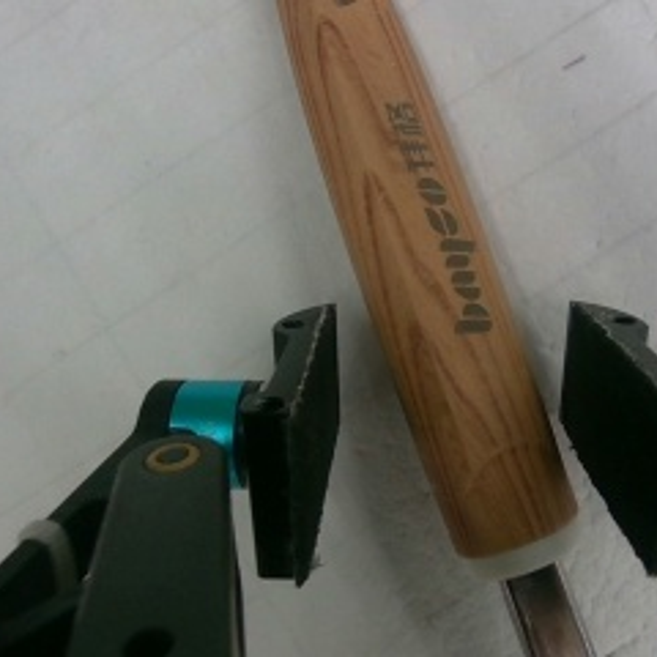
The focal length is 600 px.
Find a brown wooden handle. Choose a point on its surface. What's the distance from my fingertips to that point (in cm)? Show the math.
Where the fingertips would meet: pixel (437, 362), depth ≈ 11.2 cm
Brown wooden handle: pixel (414, 234), depth ≈ 9.0 cm
Ahead = object depth - fingertip depth = 9.0 - 11.2 = -2.2 cm
Right of the fingertips ≈ -0.5 cm
Down from the fingertips ≈ -2.1 cm
Straight-line distance = √(ahead² + right² + down²) = √((-2.2)² + (-0.5)² + (-2.1)²) = 3.1 cm
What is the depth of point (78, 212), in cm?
11.2
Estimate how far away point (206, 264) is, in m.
0.110
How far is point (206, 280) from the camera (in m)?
0.110
